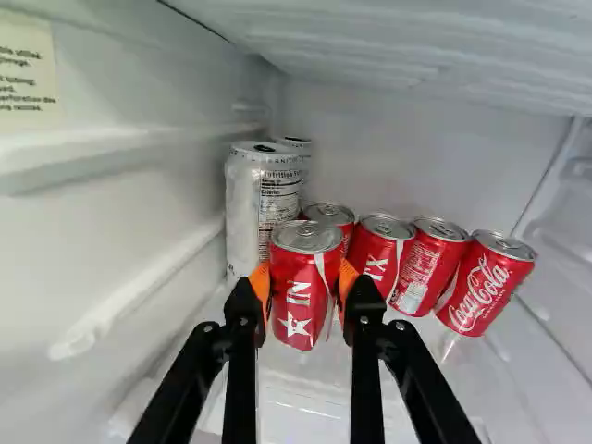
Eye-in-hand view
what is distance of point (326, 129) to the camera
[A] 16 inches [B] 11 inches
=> B
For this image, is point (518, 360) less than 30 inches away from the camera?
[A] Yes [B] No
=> A
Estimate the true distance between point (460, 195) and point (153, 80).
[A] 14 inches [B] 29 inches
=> A
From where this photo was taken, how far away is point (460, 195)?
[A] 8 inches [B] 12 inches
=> B
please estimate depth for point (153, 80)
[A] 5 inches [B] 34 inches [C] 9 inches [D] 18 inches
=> A
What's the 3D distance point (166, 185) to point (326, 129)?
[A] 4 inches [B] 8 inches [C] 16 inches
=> B
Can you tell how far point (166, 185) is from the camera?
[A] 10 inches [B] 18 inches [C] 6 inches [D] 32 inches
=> C
